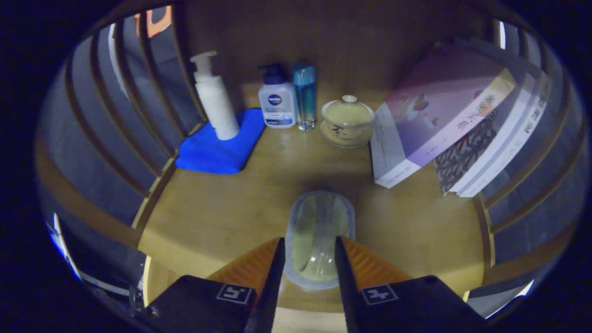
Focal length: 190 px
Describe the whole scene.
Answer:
A wooden surface with slatted sides holds a few bottles, a folded blue cloth, a small lidded bowl and some boxes or books. A clear, oval plastic-looking item lies near the middle. Two black and orange gripper fingers reach in from the bottom.
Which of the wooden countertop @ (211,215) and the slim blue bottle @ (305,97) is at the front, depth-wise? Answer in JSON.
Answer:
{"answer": "wooden countertop"}
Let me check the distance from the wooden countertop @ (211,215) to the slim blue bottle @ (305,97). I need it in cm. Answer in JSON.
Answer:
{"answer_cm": 24}
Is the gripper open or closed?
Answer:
The gripper looks partly open, with its two fingers on either side of a gap.
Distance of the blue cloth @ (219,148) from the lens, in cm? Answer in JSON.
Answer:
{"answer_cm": 29}
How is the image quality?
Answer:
The image is somewhat dim and soft, with strong fisheye distortion and dark corners.
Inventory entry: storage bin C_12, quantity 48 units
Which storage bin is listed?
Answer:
The listed storage bin is C_12.
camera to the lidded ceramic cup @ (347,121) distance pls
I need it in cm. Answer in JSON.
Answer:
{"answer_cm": 25}
